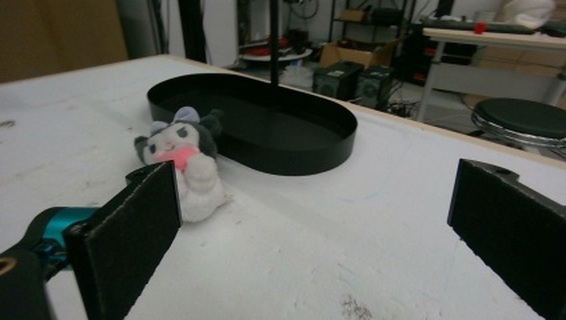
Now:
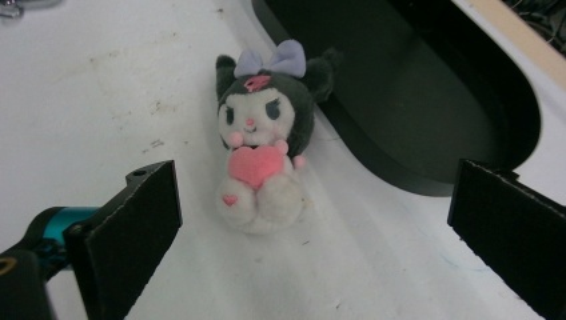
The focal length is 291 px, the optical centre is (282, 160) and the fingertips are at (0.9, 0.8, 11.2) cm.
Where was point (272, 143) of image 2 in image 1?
[187, 147]
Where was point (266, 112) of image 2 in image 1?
[178, 135]
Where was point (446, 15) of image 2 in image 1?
[282, 95]
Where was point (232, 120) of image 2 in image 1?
[155, 149]
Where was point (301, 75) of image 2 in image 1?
[197, 121]
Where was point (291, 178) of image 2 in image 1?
[206, 158]
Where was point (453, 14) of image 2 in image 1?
[286, 92]
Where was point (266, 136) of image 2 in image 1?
[182, 146]
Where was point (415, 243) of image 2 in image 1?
[319, 197]
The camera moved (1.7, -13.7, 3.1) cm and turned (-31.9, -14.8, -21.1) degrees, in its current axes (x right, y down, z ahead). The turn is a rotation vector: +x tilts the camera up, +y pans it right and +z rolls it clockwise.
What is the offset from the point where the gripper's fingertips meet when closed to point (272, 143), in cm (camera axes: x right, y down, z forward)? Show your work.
In image 1: (187, 147)
Lens distortion: small
Corrected for the turn = (187, 147) rotated by (31.9, 14.8, 21.1) degrees = (300, -59)
Parallax in y = -59 - 143 = -202 px
Pixels from centre = -59 - 160 = -219 px
Depth = (focal length * move down - pixels from centre * move ahead) / parallax = (291 * (-13.7) - (-219) * 3.1) / (-202) = (-3986.7 - (-678.9)) / (-202) = -3307.8 / (-202) = 16.4 cm
Right of the camera = (x - centre x) * depth / focal length = (272 - 282) * 16.4 / 291 = -0.6 cm
Down from the camera = (y - centre y) * depth / focal length = (143 - 160) * 16.4 / 291 = -1.0 cm
Offset = (right, down, depth) - fingertips = (-0.6, -1.0, 16.4) - (0.9, 0.8, 11.2) = (-1.5, -1.8, 5.2) cm
Between the fingers? no
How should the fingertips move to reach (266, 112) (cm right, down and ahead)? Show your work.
In image 1: (178, 135)
Lens distortion: small
Corrected for the turn = (178, 135) rotated by (31.9, 14.8, 21.1) degrees = (295, -80)
Parallax in y = -80 - 112 = -192 px
Pixels from centre = -80 - 160 = -240 px
Depth = (focal length * move down - pixels from centre * move ahead) / parallax = (291 * (-13.7) - (-240) * 3.1) / (-192) = (-3986.7 - (-744)) / (-192) = -3242.7 / (-192) = 16.9 cm
Right of the camera = (x - centre x) * depth / focal length = (266 - 282) * 16.9 / 291 = -0.9 cm
Down from the camera = (y - centre y) * depth / focal length = (112 - 160) * 16.9 / 291 = -2.8 cm
Offset = (right, down, depth) - fingertips = (-0.9, -2.8, 16.9) - (0.9, 0.8, 11.2) = (-1.8, -3.6, 5.7) cm
Between the fingers? no
